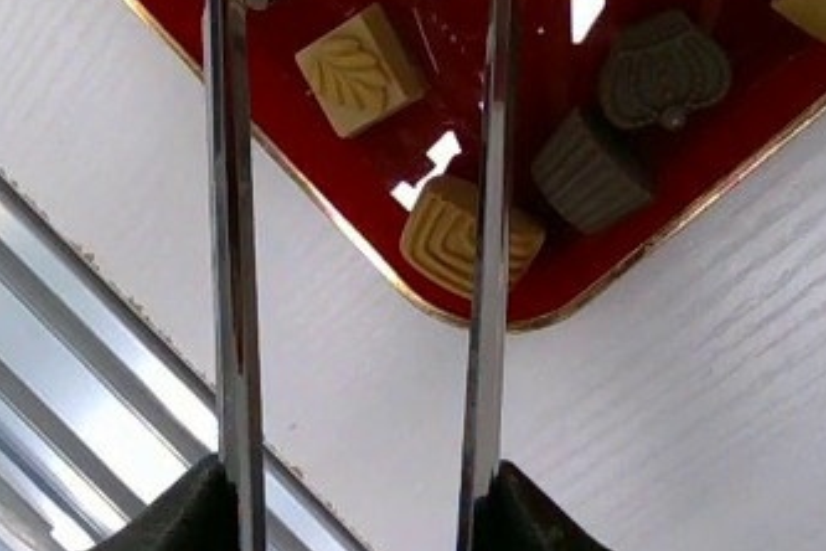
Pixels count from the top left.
**Quick question: does the chocolate at x=666, y=73 need to move left to line up with the motionless gripper? True or false?**
True

**Would the gripper's fingertips pass the chocolate at x=666, y=73 on a forward move of 2 inches? True or false?**
False

